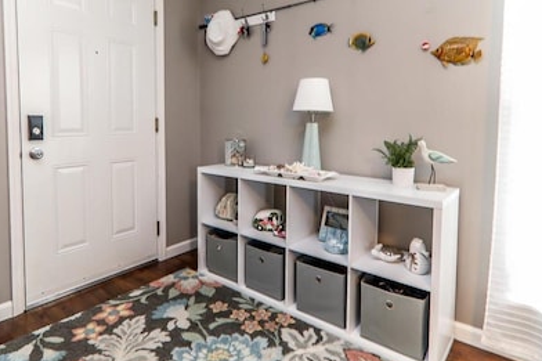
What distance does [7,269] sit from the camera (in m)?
1.81

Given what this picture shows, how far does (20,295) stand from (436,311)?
2.05m

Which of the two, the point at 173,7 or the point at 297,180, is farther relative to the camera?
the point at 173,7

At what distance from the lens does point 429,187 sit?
1757 millimetres

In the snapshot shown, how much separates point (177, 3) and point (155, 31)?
0.33 metres

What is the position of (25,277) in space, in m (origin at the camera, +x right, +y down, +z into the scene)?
(-1.36, 0.53, 1.89)

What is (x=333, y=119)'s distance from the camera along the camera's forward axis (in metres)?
2.15

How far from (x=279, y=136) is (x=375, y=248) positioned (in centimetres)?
92

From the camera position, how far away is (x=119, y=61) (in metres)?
2.16

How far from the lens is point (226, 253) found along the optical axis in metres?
2.28

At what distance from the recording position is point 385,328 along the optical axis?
5.69 ft

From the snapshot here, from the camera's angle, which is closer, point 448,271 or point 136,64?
point 448,271

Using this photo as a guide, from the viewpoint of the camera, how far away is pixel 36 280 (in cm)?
194

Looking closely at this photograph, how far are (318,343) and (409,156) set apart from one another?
97cm

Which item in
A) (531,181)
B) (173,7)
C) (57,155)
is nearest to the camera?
(531,181)

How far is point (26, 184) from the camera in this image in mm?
1816

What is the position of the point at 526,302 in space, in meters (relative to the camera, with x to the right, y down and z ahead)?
(1.05, 0.49, 1.72)

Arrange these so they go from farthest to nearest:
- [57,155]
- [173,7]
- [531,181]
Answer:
[173,7] → [57,155] → [531,181]

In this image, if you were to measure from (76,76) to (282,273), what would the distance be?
165cm

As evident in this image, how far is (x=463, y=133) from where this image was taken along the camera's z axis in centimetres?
179

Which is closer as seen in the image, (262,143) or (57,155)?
(57,155)

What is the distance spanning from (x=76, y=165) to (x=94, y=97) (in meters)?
0.43

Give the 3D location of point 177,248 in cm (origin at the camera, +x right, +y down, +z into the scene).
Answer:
(-75, 51, 279)
